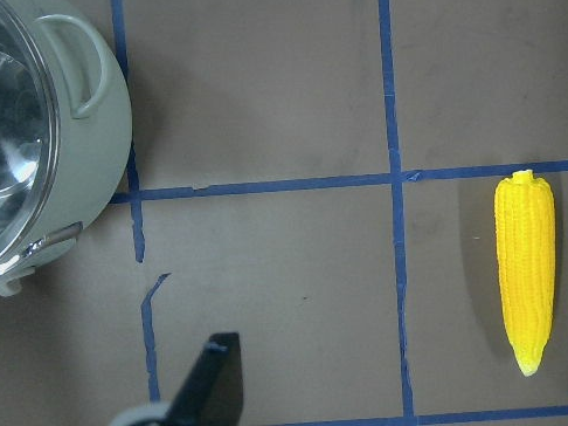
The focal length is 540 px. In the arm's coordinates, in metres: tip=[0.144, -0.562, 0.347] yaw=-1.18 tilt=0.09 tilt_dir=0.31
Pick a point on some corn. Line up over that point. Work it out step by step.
Corn: pixel (525, 203)
Where the gripper would land: (377, 201)
Offset right in the picture ≈ 0.124 m
Offset up in the picture ≈ 0.002 m
Picture right, in the arm's axes = (cos(yaw), sin(yaw)) = (cos(-1.18), sin(-1.18)) = (0.381, -0.925)
Picture up, in the arm's axes = (-sin(yaw), cos(yaw)) = (0.925, 0.381)
Move = offset right × picture right + offset up × picture up = 0.124 × (0.381, -0.925) + 0.002 × (0.925, 0.381) = (0.049, -0.114) m
Target = tip + move = (0.144, -0.562) + (0.049, -0.114) = (0.193, -0.676) m
Length of the move = √(0.049² + (-0.114)²) = 0.124 m
Already lined up (within 0.02 m)? 0.124 ≥ 0.02, so no
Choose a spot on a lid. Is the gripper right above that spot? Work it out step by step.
Lid: pixel (21, 116)
Where the gripper would land: (377, 201)
Offset right in the picture ≈ -0.303 m
Offset up in the picture ≈ 0.084 m
Picture right, in the arm's axes = (cos(yaw), sin(yaw)) = (cos(-1.18), sin(-1.18)) = (0.381, -0.925)
Picture up, in the arm's axes = (-sin(yaw), cos(yaw)) = (0.925, 0.381)
Move = offset right × picture right + offset up × picture up = -0.303 × (0.381, -0.925) + 0.084 × (0.925, 0.381) = (-0.038, 0.312) m
Target = tip + move = (0.144, -0.562) + (-0.038, 0.312) = (0.106, -0.250) m
Length of the move = √((-0.038)² + 0.312²) = 0.314 m
Lined up (within 0.02 m)? 0.314 ≥ 0.02, so no
